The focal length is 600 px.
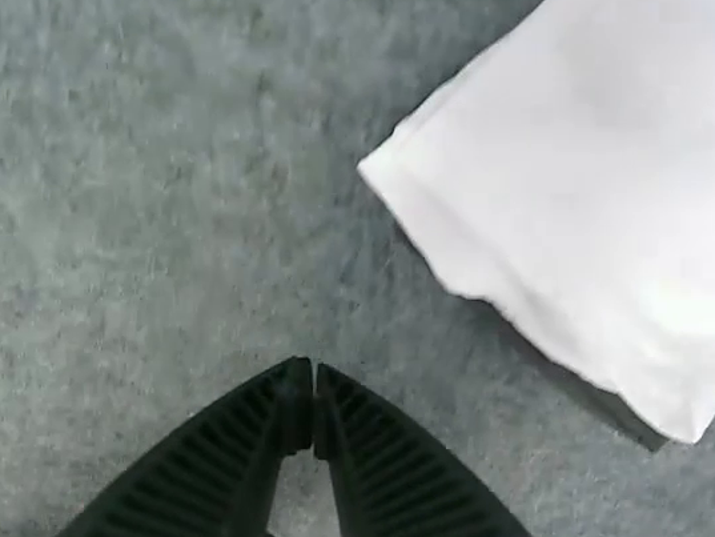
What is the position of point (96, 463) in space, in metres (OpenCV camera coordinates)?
(-0.113, 0.084, 0.259)

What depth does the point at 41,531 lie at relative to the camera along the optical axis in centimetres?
26.5

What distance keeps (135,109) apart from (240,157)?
4.3 centimetres

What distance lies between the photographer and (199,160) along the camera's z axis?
0.235 meters

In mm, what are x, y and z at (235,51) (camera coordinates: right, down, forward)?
(-46, -82, 227)

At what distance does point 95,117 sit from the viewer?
22.9cm

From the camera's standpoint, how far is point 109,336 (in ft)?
0.813

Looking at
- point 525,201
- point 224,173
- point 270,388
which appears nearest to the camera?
point 270,388

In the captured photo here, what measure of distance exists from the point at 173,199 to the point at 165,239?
1.6 centimetres

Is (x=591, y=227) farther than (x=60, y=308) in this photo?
No

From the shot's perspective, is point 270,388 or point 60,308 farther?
point 60,308

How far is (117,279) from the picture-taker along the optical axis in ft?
0.797

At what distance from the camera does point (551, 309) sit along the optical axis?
0.206m

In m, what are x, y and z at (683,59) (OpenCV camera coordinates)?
(0.113, -0.072, 0.211)

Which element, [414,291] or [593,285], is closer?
[593,285]

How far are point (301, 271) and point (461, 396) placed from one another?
9.0 cm

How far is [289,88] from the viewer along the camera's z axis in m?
0.231

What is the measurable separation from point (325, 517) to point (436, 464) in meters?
0.192

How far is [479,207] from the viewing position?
19.9cm

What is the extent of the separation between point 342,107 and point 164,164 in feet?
0.239

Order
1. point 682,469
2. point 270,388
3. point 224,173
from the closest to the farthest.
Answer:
point 270,388 → point 224,173 → point 682,469

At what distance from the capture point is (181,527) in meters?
0.084

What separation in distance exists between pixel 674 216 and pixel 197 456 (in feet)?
0.588
